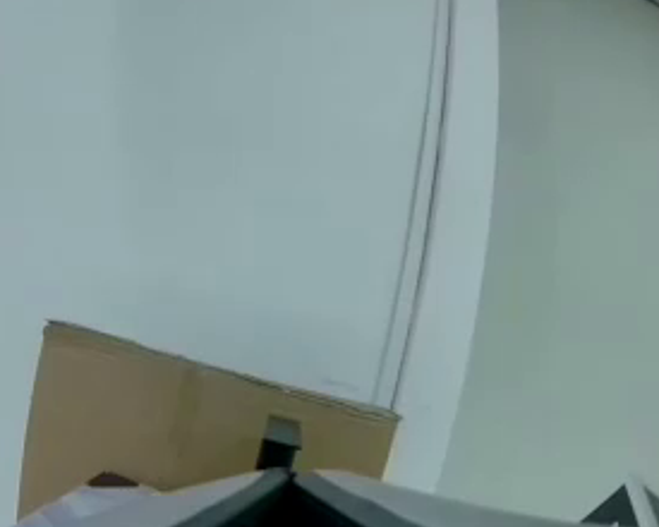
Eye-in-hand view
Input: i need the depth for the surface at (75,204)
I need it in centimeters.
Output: 58.2 cm
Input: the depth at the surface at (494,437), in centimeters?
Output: 70.6 cm
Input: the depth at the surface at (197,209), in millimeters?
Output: 587 mm
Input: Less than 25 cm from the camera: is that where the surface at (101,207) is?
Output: No
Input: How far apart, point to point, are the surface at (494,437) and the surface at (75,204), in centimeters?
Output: 98.2 cm
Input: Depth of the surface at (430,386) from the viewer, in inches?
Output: 20.4 in
